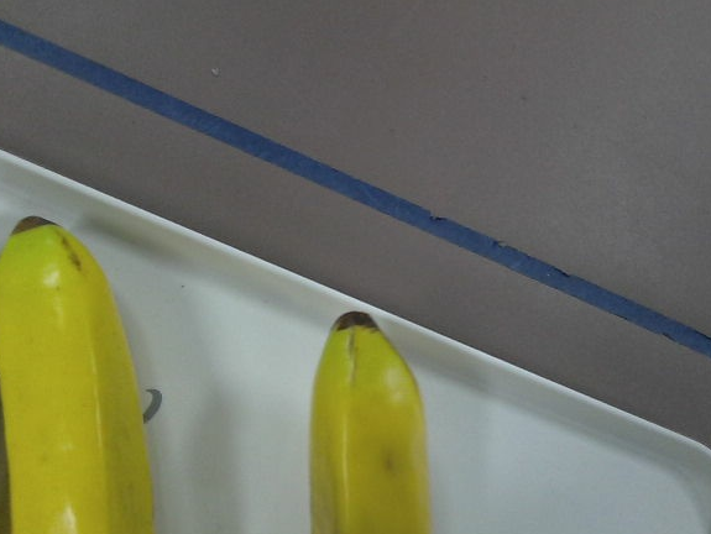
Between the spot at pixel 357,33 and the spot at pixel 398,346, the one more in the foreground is the spot at pixel 398,346.
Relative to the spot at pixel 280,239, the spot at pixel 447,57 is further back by 5 centimeters.
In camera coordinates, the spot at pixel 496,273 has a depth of 25 centimeters.
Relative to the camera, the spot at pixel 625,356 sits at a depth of 25 centimeters.
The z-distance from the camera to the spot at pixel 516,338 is 24 centimeters.
